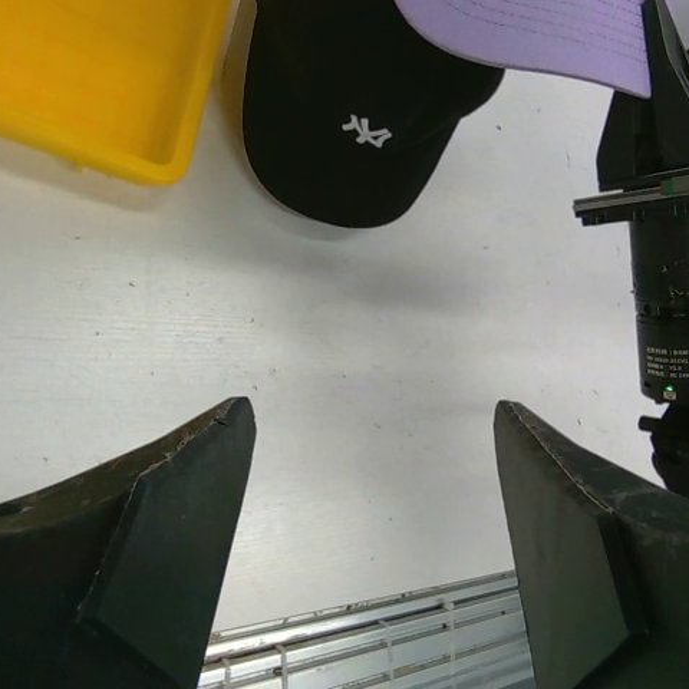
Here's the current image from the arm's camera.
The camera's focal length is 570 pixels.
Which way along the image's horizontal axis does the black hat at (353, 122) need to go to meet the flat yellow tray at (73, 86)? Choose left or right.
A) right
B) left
B)
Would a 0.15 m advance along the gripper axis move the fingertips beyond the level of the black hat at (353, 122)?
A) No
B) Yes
A)
